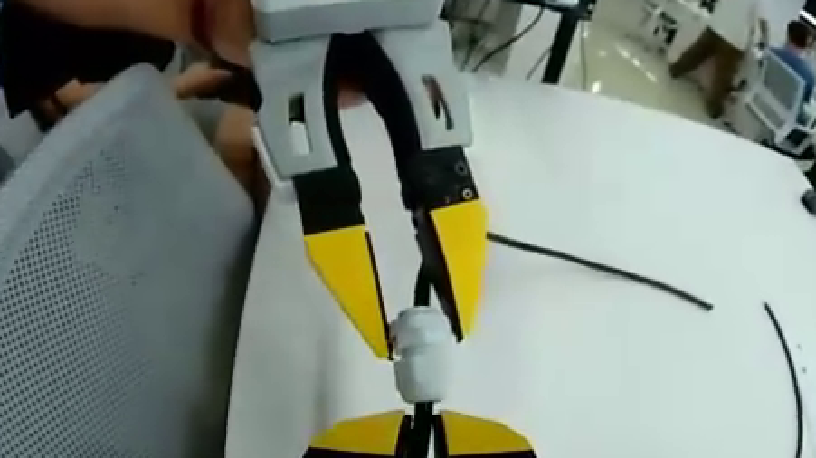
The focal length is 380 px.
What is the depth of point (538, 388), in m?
0.244
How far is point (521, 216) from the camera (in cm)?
35.1
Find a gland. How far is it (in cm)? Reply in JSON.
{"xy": [424, 344], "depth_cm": 12.2}
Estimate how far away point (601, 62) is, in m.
2.845
